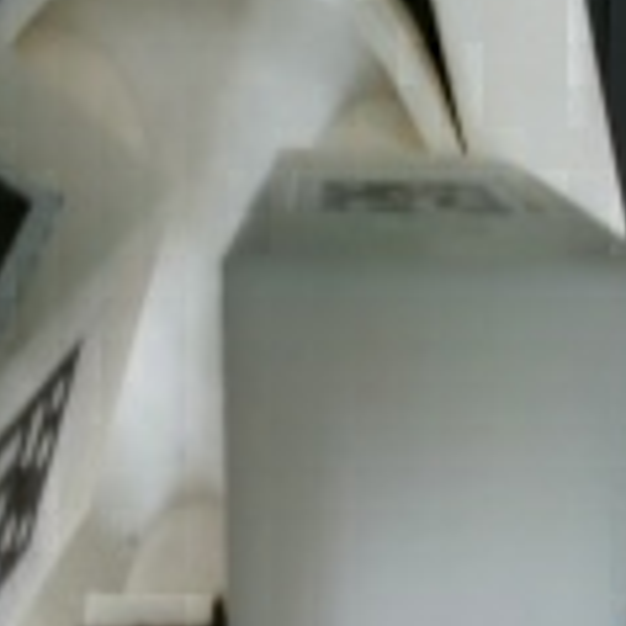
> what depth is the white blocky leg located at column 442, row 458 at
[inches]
2.8 inches from the camera.
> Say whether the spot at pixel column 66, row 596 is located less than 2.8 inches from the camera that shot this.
no
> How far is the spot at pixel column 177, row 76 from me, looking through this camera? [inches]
Estimated at 5.9 inches.
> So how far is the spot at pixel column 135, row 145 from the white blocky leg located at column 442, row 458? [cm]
I get 9.4 centimeters.
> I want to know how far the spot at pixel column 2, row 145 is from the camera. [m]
Its depth is about 0.116 meters.
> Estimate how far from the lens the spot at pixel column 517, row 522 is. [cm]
Its depth is about 7.3 centimeters.
